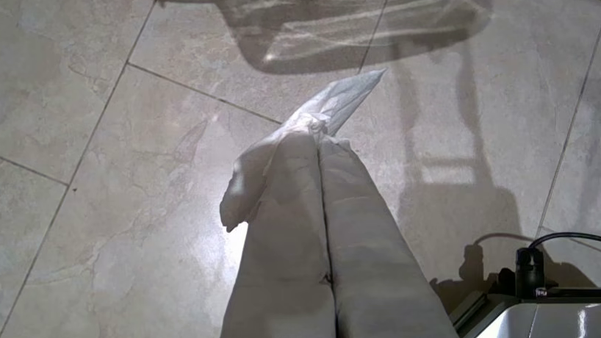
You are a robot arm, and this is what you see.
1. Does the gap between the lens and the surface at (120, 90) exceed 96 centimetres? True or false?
False.
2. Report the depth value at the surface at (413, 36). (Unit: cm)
79.9 centimetres.
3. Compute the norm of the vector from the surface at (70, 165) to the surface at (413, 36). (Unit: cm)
58.7 centimetres.
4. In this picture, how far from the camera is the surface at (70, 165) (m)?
0.735 metres.
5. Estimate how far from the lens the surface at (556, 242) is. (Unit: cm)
77.2 centimetres.
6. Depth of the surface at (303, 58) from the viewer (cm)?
78.2 centimetres.
